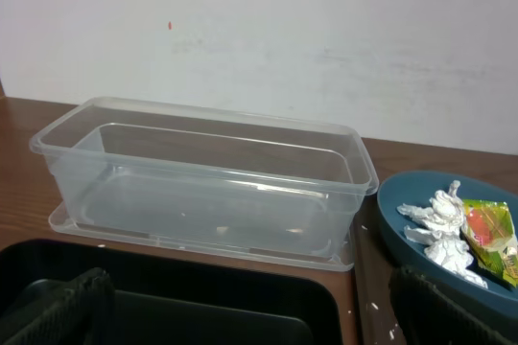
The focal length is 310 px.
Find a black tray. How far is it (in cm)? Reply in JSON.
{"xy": [181, 297], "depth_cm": 26.8}
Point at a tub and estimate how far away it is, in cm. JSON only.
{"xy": [200, 182], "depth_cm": 28.4}
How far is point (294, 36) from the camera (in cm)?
53.4
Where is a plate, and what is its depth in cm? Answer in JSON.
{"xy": [401, 241], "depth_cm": 29.5}
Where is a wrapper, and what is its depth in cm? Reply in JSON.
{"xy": [492, 235], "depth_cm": 35.9}
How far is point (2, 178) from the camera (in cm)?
40.3
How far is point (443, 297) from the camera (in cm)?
7.4
